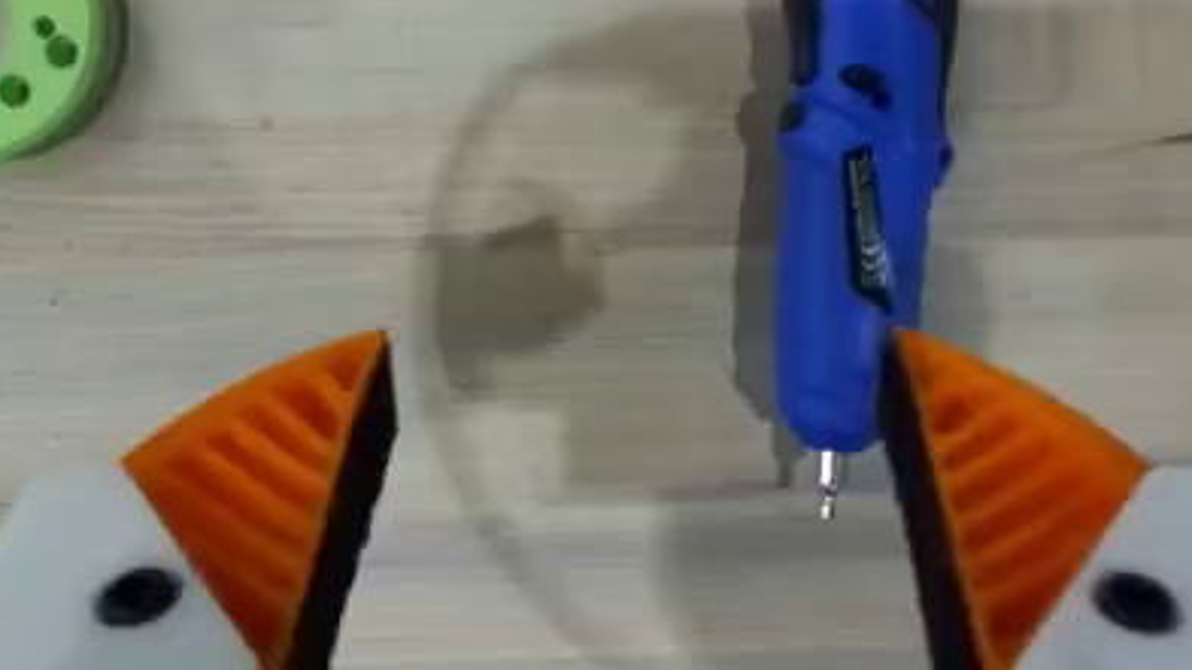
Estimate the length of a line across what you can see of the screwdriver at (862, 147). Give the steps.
Actual size ~ 5.3 cm
Edge pixels: (777, 144), (950, 151)
Apparent size = sqrt((950 - 777)**2 + (151 - 144)**2) = 173 px
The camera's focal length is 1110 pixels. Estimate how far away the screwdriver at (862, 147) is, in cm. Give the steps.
Depth = focal length * actual size / apparent size = 1110 * 5.3 / 173 = 34.0 cm
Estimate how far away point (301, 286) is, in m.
0.372
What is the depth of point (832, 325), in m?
0.337
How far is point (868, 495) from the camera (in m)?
0.388
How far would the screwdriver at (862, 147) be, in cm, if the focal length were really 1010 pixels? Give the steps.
Depth = focal length * actual size / apparent size = 1010 * 5.3 / 173 = 30.9 cm
